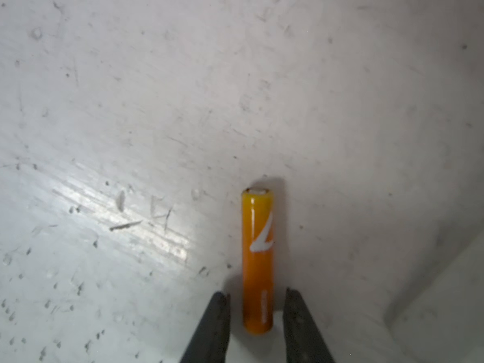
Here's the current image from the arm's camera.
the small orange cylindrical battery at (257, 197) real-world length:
5 centimetres
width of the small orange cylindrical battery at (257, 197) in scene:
1 centimetre
